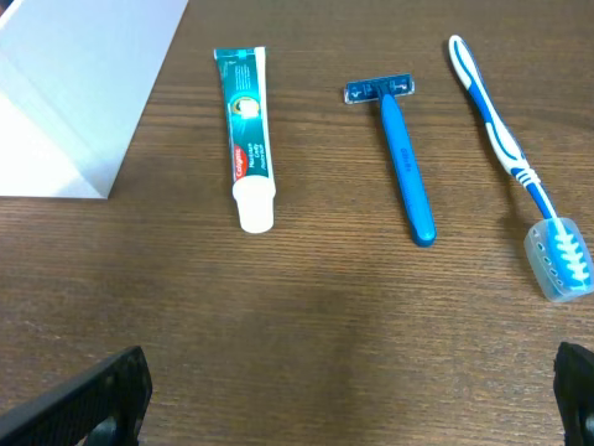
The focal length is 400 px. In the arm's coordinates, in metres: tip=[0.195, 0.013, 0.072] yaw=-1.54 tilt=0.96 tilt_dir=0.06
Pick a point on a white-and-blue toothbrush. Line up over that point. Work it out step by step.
White-and-blue toothbrush: pixel (558, 254)
Where the gripper would land: (349, 407)
Error right in the picture ≈ 0.092 m
Error up in the picture ≈ 0.058 m
Picture right, in the arm's axes = (cos(yaw), sin(yaw)) = (cos(-1.54), sin(-1.54)) = (0.031, -1.000)
Picture up, in the arm's axes = (-sin(yaw), cos(yaw)) = (1.000, 0.031)
Move = error right × picture right + error up × picture up = 0.092 × (0.031, -1.000) + 0.058 × (1.000, 0.031) = (0.061, -0.090) m
Goal = tip + move = (0.195, 0.013) + (0.061, -0.090) = (0.256, -0.077) m
Length of the move = √(0.061² + (-0.090)²) = 0.109 m
Lined up already (within 0.02 m)? 0.109 ≥ 0.02, so no
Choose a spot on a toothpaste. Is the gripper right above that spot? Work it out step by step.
Toothpaste: pixel (241, 61)
Where the gripper would land: (349, 407)
Error right in the picture ≈ -0.070 m
Error up in the picture ≈ 0.205 m
Picture right, in the arm's axes = (cos(yaw), sin(yaw)) = (cos(-1.54), sin(-1.54)) = (0.031, -1.000)
Picture up, in the arm's axes = (-sin(yaw), cos(yaw)) = (1.000, 0.031)
Move = error right × picture right + error up × picture up = -0.070 × (0.031, -1.000) + 0.205 × (1.000, 0.031) = (0.203, 0.076) m
Goal = tip + move = (0.195, 0.013) + (0.203, 0.076) = (0.398, 0.089) m
Length of the move = √(0.203² + 0.076²) = 0.217 m
Lined up (within 0.02 m)? 0.217 ≥ 0.02, so no
